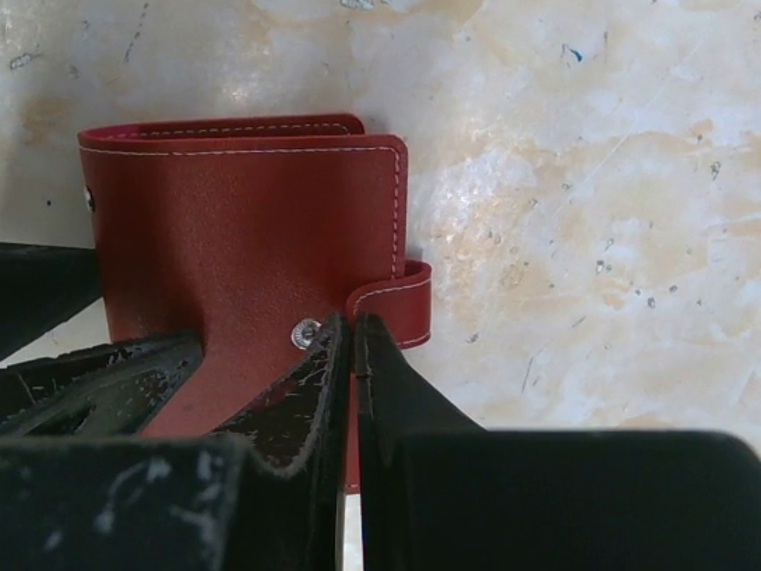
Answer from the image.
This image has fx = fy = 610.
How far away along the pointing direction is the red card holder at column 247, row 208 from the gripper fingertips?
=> 1.6 cm
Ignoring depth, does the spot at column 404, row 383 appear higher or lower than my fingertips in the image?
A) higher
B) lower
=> B) lower
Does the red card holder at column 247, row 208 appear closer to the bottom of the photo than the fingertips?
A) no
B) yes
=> A) no
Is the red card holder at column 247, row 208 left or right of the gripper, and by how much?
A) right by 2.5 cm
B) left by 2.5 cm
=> B) left by 2.5 cm
